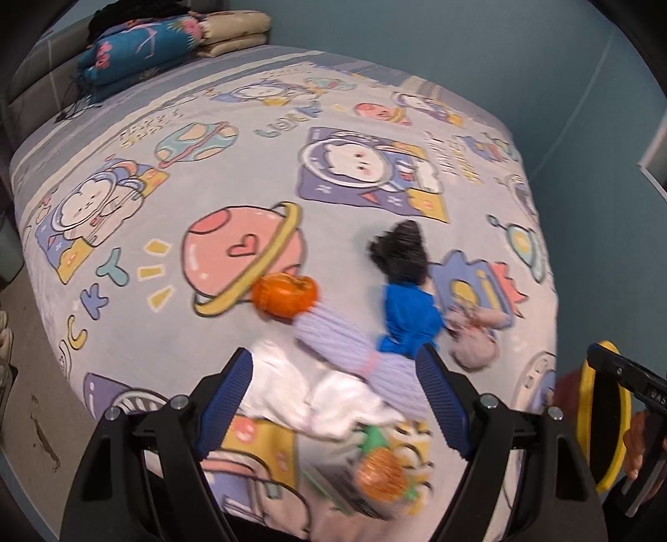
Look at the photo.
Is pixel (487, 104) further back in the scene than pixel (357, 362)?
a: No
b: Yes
b: Yes
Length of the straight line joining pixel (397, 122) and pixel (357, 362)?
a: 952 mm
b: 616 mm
b: 616 mm
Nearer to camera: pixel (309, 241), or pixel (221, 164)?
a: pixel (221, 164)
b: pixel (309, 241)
b: pixel (309, 241)
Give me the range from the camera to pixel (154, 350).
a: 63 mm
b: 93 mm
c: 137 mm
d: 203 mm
d: 203 mm
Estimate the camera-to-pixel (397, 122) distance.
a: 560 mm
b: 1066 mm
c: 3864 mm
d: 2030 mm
a: 560 mm
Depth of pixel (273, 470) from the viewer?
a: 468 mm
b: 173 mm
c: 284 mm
b: 173 mm
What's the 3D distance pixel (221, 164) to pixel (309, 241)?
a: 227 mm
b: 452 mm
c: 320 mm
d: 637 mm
a: 227 mm
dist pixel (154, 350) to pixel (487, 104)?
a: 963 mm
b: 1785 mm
b: 1785 mm
